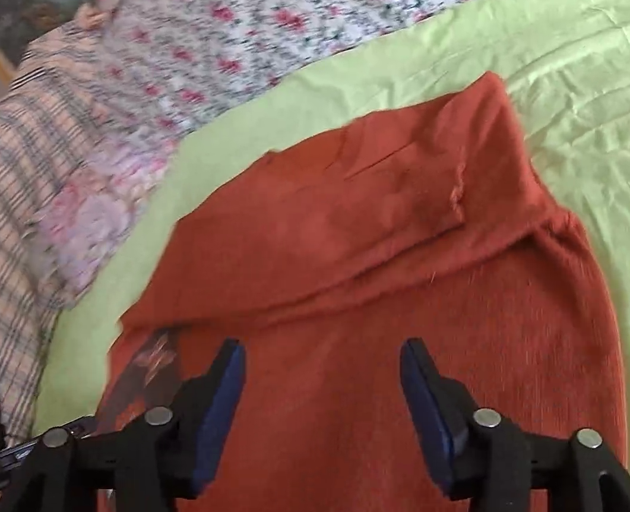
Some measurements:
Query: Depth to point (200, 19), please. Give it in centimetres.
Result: 52.4 cm
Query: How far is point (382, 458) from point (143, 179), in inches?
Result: 31.1 in
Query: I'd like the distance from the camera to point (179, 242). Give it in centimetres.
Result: 49.8 cm
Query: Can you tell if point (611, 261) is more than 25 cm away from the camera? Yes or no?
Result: no
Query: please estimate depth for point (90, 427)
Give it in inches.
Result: 13.5 in
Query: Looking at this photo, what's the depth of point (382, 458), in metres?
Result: 0.154 m
